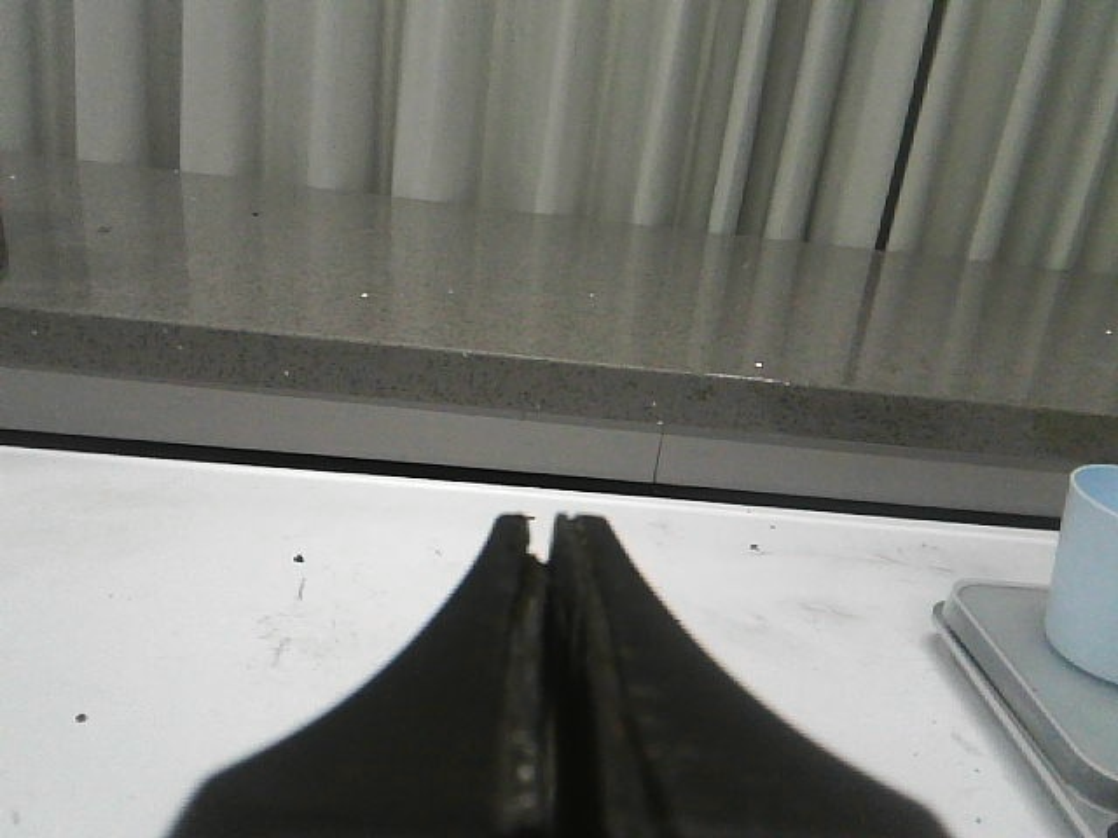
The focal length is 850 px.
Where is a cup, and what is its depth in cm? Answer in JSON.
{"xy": [1090, 573], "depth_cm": 38.7}
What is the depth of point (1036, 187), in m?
1.213
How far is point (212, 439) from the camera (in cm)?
59.0
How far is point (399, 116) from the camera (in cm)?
114.7
